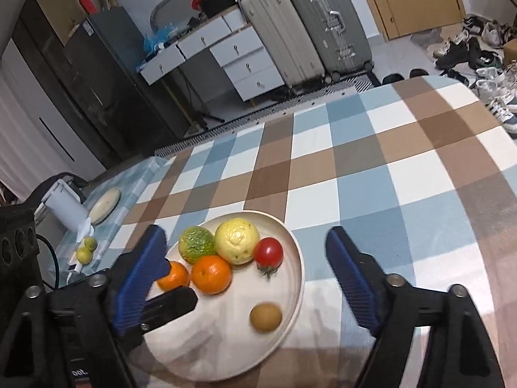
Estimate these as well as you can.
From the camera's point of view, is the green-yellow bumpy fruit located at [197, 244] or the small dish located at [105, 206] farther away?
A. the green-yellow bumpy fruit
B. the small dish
B
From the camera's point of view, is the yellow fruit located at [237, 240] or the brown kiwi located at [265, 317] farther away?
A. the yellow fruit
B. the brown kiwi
A
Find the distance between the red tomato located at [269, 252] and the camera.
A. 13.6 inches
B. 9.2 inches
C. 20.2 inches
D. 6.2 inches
B
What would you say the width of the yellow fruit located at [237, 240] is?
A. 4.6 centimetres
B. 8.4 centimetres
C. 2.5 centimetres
A
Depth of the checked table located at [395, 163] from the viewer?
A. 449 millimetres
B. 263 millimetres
B
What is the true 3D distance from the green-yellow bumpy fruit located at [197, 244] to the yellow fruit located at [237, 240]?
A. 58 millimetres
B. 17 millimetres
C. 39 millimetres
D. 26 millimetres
A
